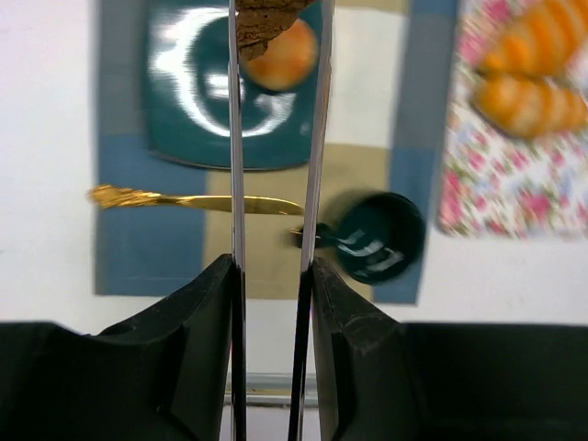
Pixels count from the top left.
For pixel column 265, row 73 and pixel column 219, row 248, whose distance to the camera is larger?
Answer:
pixel column 219, row 248
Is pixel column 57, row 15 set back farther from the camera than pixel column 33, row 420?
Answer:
yes
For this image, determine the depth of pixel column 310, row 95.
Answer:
~36.9 centimetres
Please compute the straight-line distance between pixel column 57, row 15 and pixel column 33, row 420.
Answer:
~42.5 centimetres
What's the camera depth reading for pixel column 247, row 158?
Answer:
~37.5 centimetres
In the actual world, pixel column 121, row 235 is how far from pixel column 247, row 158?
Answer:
~16.0 centimetres
